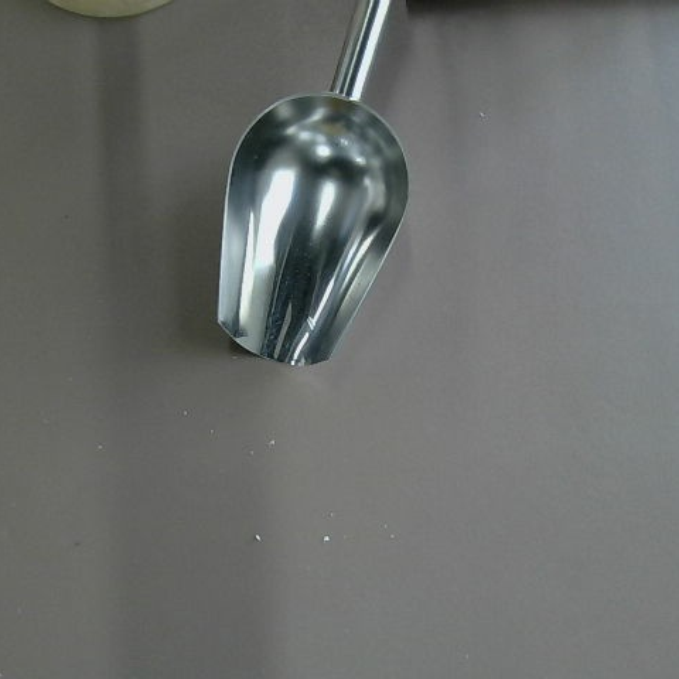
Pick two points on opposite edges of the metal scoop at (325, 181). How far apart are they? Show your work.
True size ≈ 9.2 cm
Edges: (231, 173), (406, 188)
Size in pixels = √((406 - 231)² + (188 - 173)²) = 176 px
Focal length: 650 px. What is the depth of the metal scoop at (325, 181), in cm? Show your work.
Depth = focal length · true size / size in pixels = 650 · 9.2 / 176 = 34.0 cm
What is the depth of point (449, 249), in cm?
38.2
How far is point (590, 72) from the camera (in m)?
0.384
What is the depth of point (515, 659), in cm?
36.9
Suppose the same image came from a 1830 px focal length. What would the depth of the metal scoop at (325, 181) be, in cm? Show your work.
Depth = focal length · true size / size in pixels = 1830 · 9.2 / 176 = 95.7 cm
